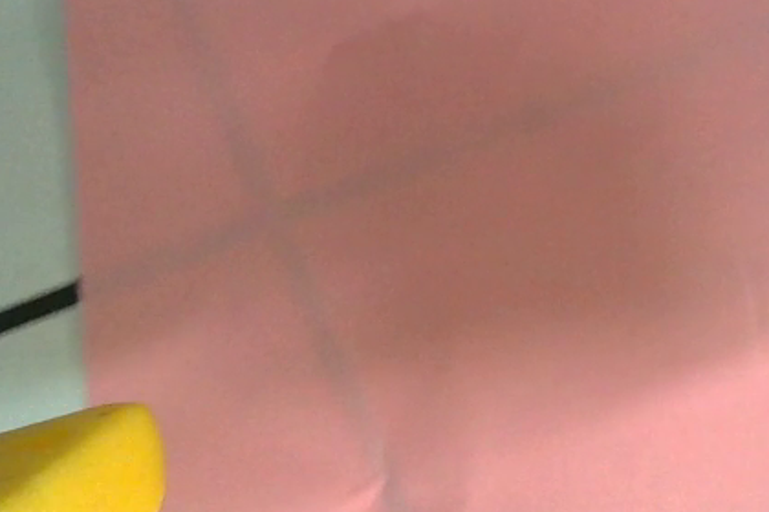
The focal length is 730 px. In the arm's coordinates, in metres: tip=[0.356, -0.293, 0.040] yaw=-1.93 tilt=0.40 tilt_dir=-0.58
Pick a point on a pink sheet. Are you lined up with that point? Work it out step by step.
Pink sheet: at (522, 220)
Spot straight below the gripper: (481, 364)
Error right in the picture ≈ 0.007 m
Error up in the picture ≈ 0.025 m
Picture right, in the arm's axes = (cos(yaw), sin(yaw)) = (cos(-1.93), sin(-1.93)) = (-0.352, -0.936)
Picture up, in the arm's axes = (-sin(yaw), cos(yaw)) = (0.936, -0.352)
Move = error right × picture right + error up × picture up = 0.007 × (-0.352, -0.936) + 0.025 × (0.936, -0.352) = (0.021, -0.015) m
New position = tip + move = (0.356, -0.293) + (0.021, -0.015) = (0.377, -0.308) m
Distance to move = √(0.021² + (-0.015)²) = 0.026 m
Lined up (within 0.02 m)? 0.026 ≥ 0.02, so no
